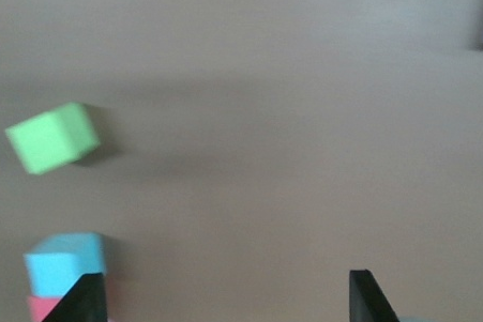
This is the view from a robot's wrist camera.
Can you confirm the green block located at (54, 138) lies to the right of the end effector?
No.

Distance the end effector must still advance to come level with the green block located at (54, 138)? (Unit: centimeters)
About 31.1 cm.

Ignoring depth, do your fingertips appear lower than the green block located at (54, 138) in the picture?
Yes.

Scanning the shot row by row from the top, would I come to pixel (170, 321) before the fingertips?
No.

